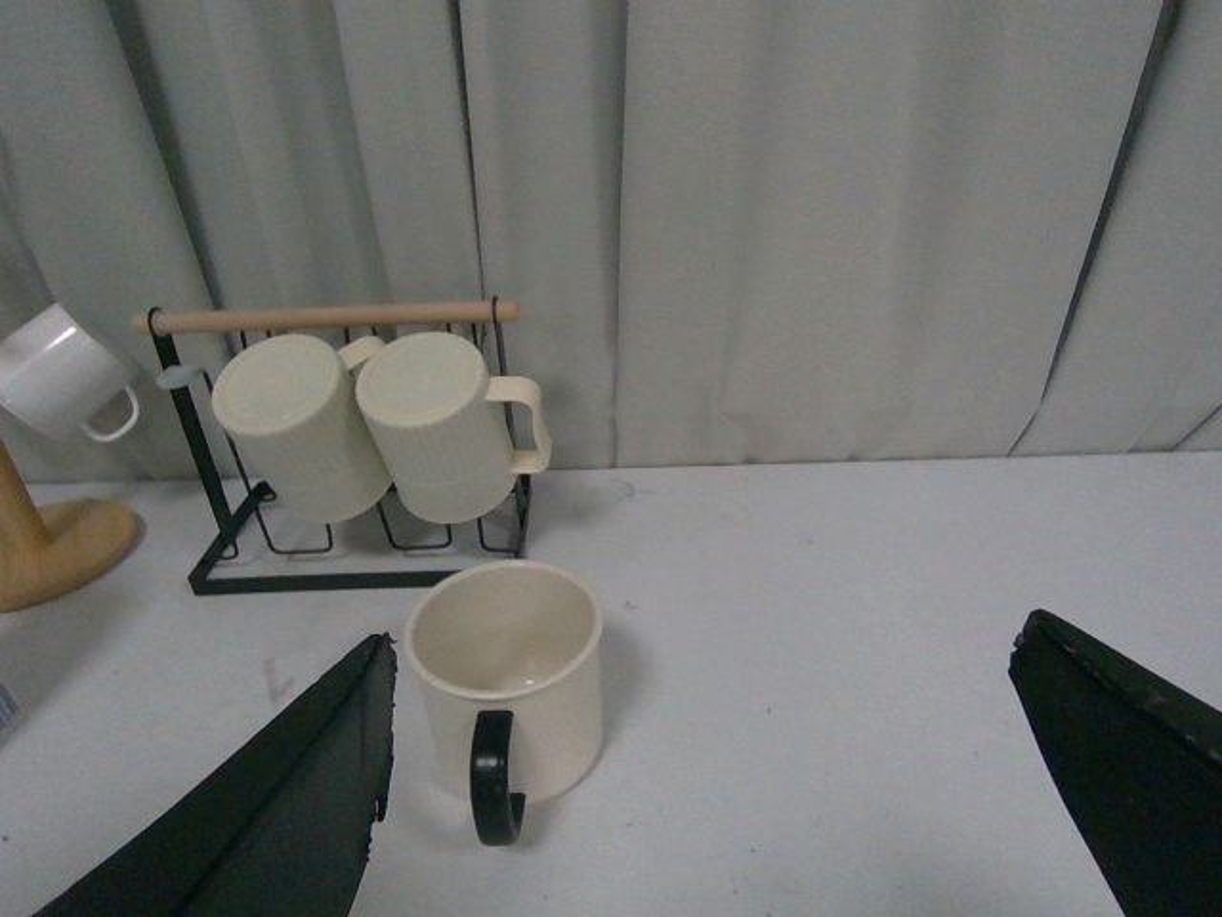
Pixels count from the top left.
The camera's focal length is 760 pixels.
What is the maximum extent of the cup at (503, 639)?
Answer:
I'd guess 11.8 centimeters.
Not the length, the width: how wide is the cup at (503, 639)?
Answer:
Around 7.9 centimeters across.
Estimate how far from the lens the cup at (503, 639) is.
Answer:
Looks like 42.2 centimeters.
